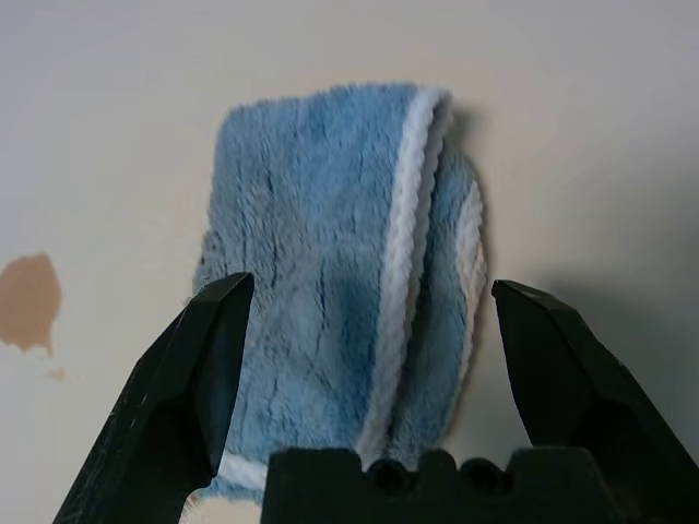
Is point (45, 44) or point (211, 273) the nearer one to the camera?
point (211, 273)

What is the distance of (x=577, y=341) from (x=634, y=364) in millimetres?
59

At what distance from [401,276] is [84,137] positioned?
0.239 metres

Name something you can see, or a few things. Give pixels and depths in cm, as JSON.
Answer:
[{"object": "rag", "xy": [329, 318], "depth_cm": 15.3}]

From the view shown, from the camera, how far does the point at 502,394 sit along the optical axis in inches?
5.76

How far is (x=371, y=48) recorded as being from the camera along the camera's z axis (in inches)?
7.68

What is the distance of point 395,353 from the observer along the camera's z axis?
0.454ft

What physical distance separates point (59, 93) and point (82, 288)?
150 mm

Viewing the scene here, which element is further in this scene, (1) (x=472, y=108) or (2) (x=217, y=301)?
(1) (x=472, y=108)

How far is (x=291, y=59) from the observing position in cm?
21.5

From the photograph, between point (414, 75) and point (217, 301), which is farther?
point (414, 75)

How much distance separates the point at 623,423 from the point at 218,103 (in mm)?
223

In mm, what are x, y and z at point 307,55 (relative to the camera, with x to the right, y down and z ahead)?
(-18, -102, 211)

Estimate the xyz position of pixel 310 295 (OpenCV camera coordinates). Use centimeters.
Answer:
(-1.2, 1.2, 15.8)

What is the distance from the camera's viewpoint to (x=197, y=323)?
0.090 m

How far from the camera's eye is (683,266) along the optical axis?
5.18 inches

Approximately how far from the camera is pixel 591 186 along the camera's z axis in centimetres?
14.7

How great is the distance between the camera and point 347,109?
0.542 feet
